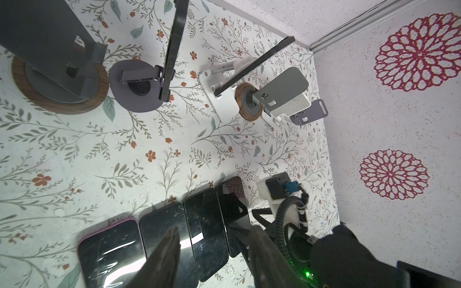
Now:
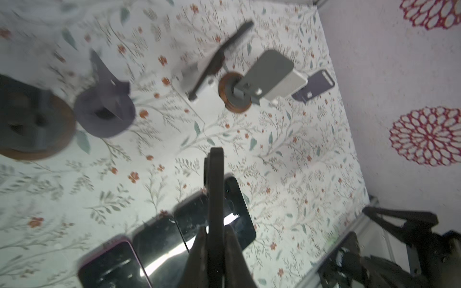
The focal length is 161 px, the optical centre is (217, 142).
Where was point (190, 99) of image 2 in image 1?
[216, 95]
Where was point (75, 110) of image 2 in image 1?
[110, 76]
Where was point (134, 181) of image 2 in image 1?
[150, 160]
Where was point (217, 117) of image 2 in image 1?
[231, 119]
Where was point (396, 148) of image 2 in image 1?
[364, 181]
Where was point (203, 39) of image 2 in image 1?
[228, 48]
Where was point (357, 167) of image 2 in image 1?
[333, 193]
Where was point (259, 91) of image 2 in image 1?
[273, 103]
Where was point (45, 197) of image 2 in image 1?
[57, 155]
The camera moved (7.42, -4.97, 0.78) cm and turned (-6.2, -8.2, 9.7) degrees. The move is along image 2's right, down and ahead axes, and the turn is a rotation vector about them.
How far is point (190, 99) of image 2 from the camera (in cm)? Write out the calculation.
Same point in image 1: (216, 95)
Lens distortion: small
With the camera's turn undone = (216, 95) rotated by (6.2, 8.2, -9.7) degrees = (230, 74)
Disparity in x = 230 - 190 = 40 px
Pixels from centre = 230 - 217 = 13 px
Depth = (focal length × move right - pixels from centre × move ahead) / disparity = (161 × 7.42 - 13 × 0.78) / 40 = (1194.62 - 10.14) / 40 = 1184.48 / 40 = 29.6 cm
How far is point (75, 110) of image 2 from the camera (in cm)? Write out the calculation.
Same point in image 1: (110, 76)
Lens distortion: small
With the camera's turn undone = (110, 76) rotated by (6.2, 8.2, -9.7) degrees = (126, 78)
Disparity in x = 126 - 75 = 51 px
Pixels from centre = 126 - 217 = -91 px
Depth = (focal length × move right - pixels from centre × move ahead) / disparity = (161 × 7.42 - (-91) × 0.78) / 51 = (1194.62 - (-70.98)) / 51 = 1265.6 / 51 = 24.8 cm
